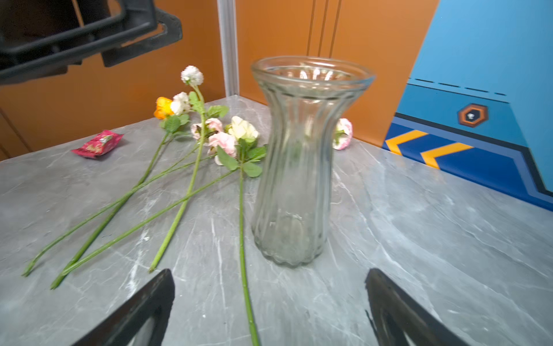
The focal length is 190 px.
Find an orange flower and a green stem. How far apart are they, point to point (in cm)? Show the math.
Orange flower: pixel (164, 111), depth ≈ 55.1 cm
Green stem: pixel (127, 233), depth ≈ 26.8 cm
Gap across the image ≈ 25.6 cm
Depth gap = 55.1 − 26.8 = 28.3 cm
Straight-line distance = √(gap across the image² + depth gap²) = √(25.6² + 28.3²) = 38.2 cm
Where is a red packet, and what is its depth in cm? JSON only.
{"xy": [104, 142], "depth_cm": 43.2}
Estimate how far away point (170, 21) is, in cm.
17.5
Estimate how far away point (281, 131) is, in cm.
17.1
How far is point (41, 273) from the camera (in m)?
0.235
